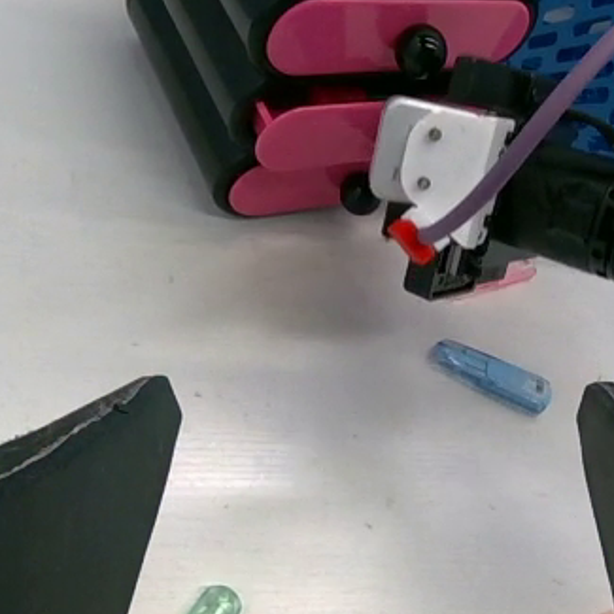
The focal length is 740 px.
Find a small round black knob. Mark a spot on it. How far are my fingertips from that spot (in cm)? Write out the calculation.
Where the fingertips would meet: at (374, 396), depth: about 14.9 cm
Small round black knob: at (422, 55), depth: about 42.1 cm
Forward = object depth - fingertip depth = 42.1 - 14.9 = 27.2 cm
Right of the fingertips: about 1.7 cm
Down from the fingertips: about -16.3 cm
Straight-line distance = sqrt(forward^2 + right^2 + down^2) = sqrt(27.2^2 + 1.7^2 + (-16.3)^2) = 31.8 cm
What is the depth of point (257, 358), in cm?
45.3
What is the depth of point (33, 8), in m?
0.546
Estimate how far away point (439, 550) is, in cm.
42.4
